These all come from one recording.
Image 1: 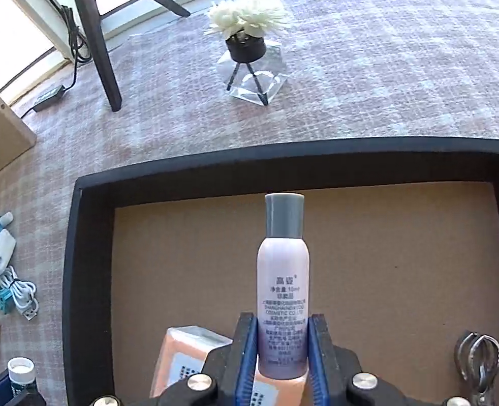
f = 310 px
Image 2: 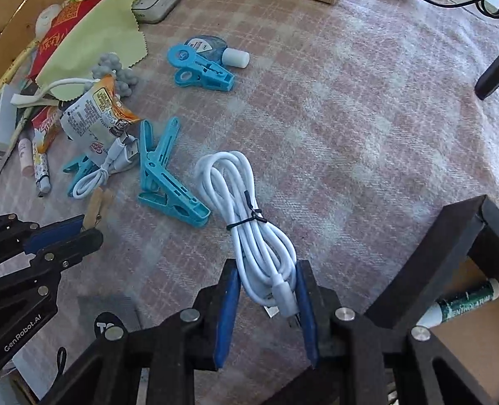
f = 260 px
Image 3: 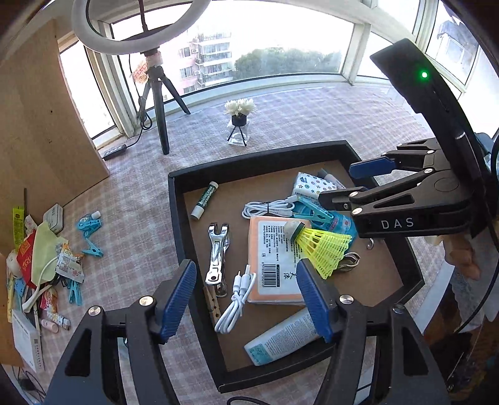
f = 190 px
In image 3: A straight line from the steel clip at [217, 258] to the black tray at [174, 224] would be 7 centimetres long.
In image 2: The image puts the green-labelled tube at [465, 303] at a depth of 12 centimetres.
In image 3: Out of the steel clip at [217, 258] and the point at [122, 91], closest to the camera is the steel clip at [217, 258].
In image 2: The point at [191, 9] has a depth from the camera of 21 centimetres.
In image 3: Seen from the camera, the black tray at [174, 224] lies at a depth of 25 centimetres.
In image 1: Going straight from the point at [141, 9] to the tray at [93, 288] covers 36 centimetres.
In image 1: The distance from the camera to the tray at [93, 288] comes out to 22 centimetres.
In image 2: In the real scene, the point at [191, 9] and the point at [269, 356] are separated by 32 centimetres, point to point.
